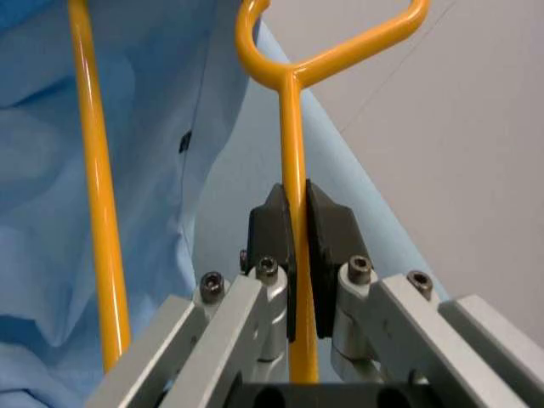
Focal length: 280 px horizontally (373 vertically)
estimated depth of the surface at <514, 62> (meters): 0.480
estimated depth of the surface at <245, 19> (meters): 0.146
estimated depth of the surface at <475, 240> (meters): 0.497
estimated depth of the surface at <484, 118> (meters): 0.496
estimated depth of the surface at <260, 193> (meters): 0.517
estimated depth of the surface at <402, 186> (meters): 0.547
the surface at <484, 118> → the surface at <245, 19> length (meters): 0.535
